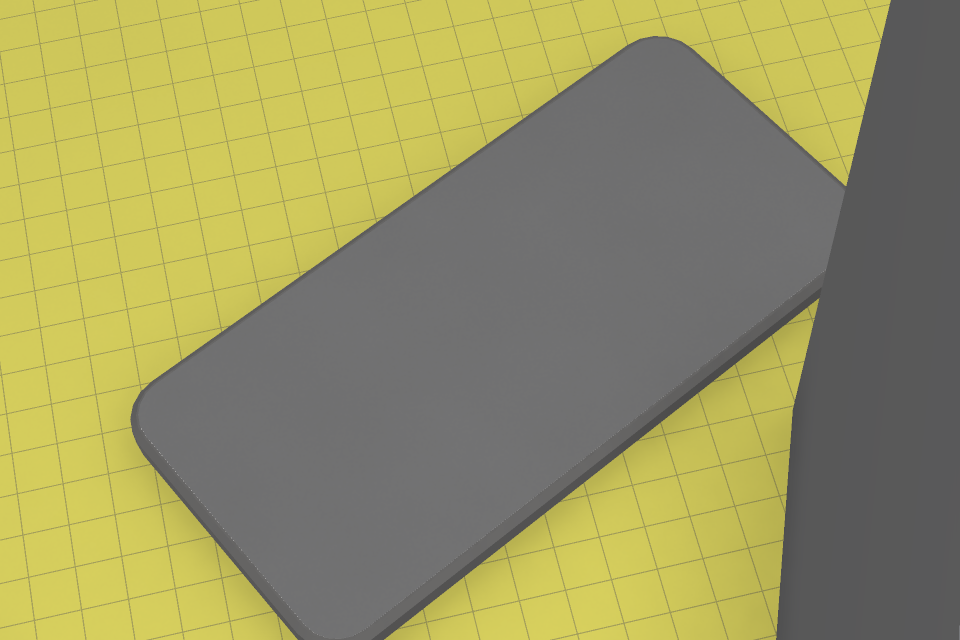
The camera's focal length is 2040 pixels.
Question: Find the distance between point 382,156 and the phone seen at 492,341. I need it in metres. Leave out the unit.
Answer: 0.060

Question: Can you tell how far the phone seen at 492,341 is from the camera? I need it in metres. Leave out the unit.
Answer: 0.442

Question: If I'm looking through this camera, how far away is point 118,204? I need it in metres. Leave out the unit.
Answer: 0.472

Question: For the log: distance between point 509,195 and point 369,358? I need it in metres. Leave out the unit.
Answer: 0.051

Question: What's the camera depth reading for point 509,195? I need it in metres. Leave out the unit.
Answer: 0.461

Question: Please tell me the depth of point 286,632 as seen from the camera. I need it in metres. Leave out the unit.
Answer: 0.420

